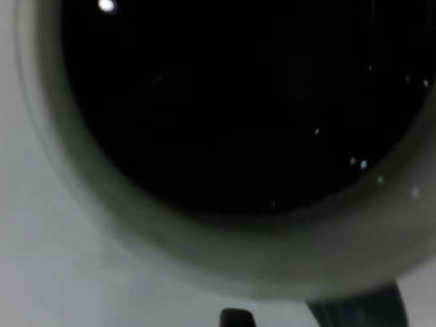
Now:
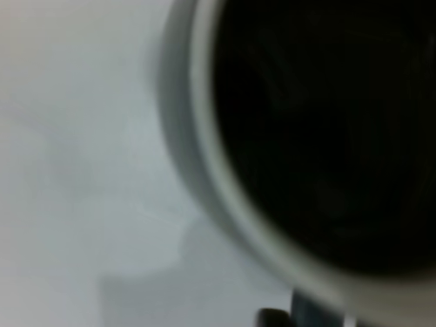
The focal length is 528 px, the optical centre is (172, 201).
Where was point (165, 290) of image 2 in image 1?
out of view
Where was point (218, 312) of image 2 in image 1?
out of view
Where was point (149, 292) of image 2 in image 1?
out of view
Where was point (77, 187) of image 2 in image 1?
out of view
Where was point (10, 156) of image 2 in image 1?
out of view
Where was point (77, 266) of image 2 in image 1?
out of view
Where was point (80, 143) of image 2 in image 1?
out of view
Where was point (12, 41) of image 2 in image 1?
out of view
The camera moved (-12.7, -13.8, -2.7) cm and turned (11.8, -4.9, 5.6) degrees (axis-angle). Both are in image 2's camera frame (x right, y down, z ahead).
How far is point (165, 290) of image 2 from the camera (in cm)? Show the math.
Match in image 1: out of view, so can't triangulate
Depth by eye ≈ 20.1 cm
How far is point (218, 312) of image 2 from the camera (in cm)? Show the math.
Match in image 1: out of view, so can't triangulate
Depth by eye ≈ 20.3 cm
